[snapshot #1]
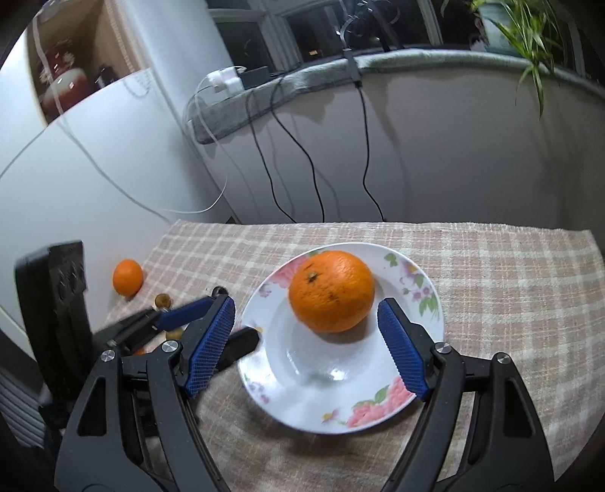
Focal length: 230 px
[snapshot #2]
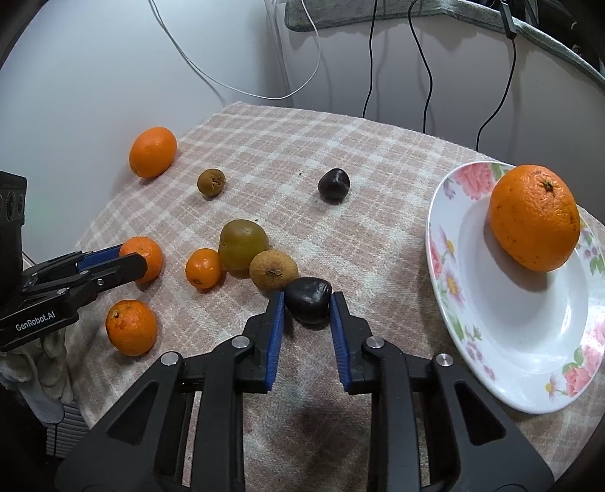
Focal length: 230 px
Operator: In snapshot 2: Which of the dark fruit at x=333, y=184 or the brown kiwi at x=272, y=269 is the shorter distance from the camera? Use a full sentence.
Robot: Looking at the dark fruit at x=333, y=184 and the brown kiwi at x=272, y=269, the camera sits closer to the brown kiwi.
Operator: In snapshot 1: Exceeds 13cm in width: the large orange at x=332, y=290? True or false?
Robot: false
